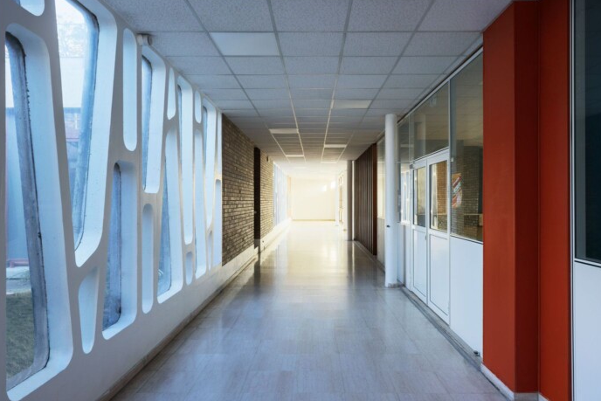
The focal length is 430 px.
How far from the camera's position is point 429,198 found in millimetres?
5635

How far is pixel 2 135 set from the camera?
2109mm

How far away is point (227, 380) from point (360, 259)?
7182 millimetres

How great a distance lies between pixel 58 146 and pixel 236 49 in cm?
204

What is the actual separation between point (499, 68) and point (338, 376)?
2.73 metres

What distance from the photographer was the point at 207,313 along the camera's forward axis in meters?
5.48

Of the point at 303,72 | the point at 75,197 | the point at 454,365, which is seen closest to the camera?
the point at 75,197

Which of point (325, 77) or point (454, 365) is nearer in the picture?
point (454, 365)

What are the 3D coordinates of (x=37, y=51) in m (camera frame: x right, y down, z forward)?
(-1.47, -0.84, 2.46)

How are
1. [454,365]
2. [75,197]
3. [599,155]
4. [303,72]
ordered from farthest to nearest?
1. [303,72]
2. [454,365]
3. [75,197]
4. [599,155]

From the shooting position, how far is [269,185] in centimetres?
1424

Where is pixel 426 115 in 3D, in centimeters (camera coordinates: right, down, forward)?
(172, -116, 587)

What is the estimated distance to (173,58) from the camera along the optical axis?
4.41m

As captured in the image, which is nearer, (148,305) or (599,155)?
(599,155)

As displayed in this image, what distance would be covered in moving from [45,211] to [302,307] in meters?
3.69

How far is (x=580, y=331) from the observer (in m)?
2.53

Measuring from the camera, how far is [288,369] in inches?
142

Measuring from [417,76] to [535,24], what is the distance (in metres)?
1.90

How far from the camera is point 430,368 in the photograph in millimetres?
3648

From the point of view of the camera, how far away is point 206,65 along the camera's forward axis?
4619 mm

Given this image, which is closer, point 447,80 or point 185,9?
point 185,9

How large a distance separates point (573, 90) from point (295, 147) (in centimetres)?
882

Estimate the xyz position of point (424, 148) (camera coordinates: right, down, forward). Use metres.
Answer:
(1.70, -0.71, 5.92)
